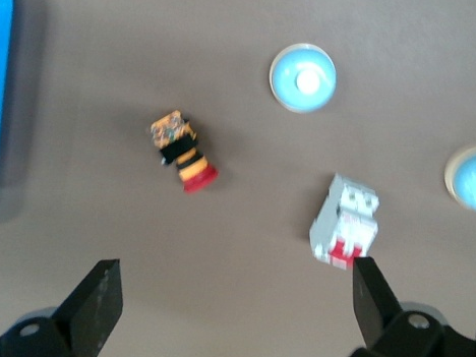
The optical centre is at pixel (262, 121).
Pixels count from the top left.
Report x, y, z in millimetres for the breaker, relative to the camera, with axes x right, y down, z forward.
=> (74, 90, 355)
